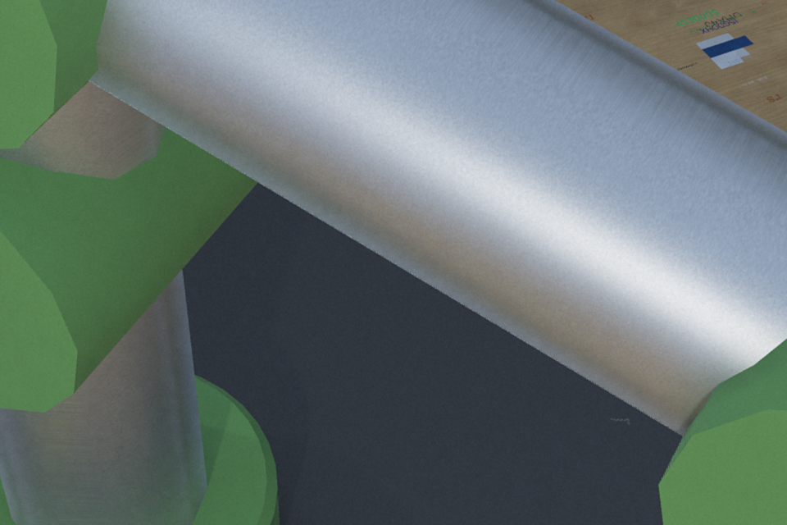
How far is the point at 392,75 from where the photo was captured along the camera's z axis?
34.9cm

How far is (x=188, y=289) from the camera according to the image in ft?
2.357

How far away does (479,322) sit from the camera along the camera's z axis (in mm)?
708

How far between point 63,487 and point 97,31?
22.2 cm

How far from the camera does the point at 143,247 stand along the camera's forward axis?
1.481 ft

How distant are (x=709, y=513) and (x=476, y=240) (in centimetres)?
8.1

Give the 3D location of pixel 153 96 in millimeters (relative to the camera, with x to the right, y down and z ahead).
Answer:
(-57, -40, 373)

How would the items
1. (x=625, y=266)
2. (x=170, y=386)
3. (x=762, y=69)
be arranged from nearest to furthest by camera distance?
1. (x=625, y=266)
2. (x=170, y=386)
3. (x=762, y=69)

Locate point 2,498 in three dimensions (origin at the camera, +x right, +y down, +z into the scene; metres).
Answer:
(-0.149, 0.090, 0.595)

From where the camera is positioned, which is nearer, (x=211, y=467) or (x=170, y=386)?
(x=170, y=386)

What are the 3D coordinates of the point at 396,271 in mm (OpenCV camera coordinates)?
(1, 4, 728)

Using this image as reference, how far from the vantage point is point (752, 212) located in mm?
343

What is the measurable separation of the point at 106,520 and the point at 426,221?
0.246 metres

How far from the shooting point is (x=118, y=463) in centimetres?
53.3

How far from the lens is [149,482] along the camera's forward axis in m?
0.548

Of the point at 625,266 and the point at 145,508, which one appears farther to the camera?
the point at 145,508

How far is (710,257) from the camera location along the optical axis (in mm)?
341

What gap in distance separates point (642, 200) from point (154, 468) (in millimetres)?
260

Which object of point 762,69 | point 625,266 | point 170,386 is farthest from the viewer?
point 762,69

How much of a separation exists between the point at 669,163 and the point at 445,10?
0.200 feet

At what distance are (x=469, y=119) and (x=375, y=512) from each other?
31.9 centimetres

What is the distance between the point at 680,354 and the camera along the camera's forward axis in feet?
1.141
